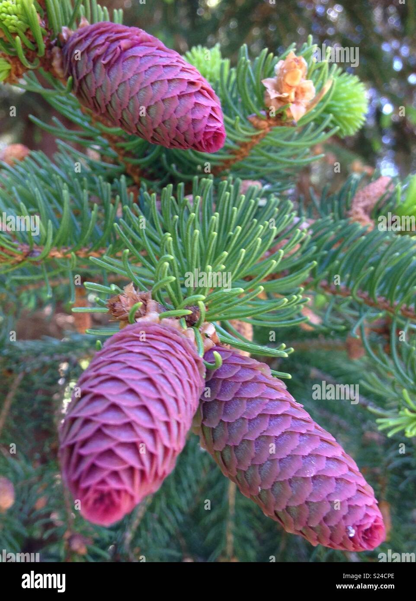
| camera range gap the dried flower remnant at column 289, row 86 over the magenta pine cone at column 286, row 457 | 1.2 inches |
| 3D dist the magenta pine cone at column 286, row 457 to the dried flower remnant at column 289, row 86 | 3.4 inches |
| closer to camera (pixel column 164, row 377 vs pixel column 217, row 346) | pixel column 164, row 377 |
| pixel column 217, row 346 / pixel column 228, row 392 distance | 0.5 inches |
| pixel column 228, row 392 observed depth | 5.3 inches |
